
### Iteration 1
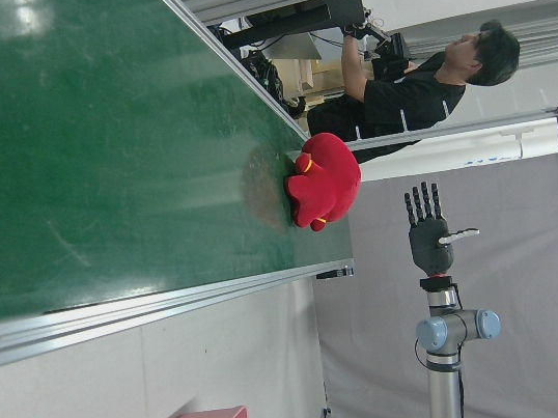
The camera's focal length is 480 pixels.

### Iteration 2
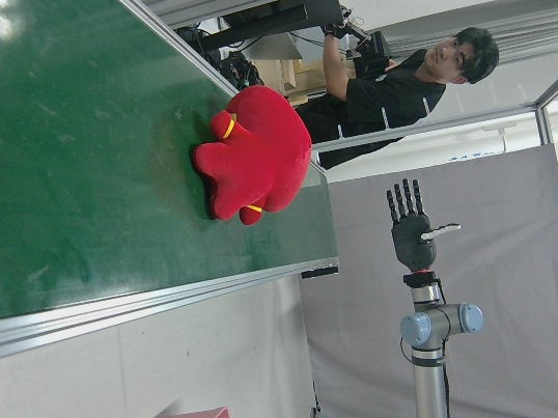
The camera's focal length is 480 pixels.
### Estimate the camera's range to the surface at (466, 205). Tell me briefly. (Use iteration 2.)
The camera depth at the surface at (466, 205) is 1689 mm.

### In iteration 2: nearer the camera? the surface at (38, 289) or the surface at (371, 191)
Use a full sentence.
Of the surface at (371, 191) and the surface at (38, 289), the one nearer the lens is the surface at (38, 289).

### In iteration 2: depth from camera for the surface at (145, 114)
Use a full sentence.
The surface at (145, 114) appears at a camera distance of 422 mm.

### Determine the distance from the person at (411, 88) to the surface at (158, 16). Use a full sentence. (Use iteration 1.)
The estimated distance from the surface at (158, 16) to the person at (411, 88) is 1646 mm.

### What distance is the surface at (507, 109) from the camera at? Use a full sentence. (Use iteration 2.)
The range from the camera to the surface at (507, 109) is 1655 mm.

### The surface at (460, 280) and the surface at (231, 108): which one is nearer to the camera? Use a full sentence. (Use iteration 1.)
Comparing the surface at (460, 280) and the surface at (231, 108), the smaller distance from the camera belongs to the surface at (231, 108).

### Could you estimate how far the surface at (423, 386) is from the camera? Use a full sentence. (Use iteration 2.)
Judging by eye, the surface at (423, 386) is 1229 mm from the camera.

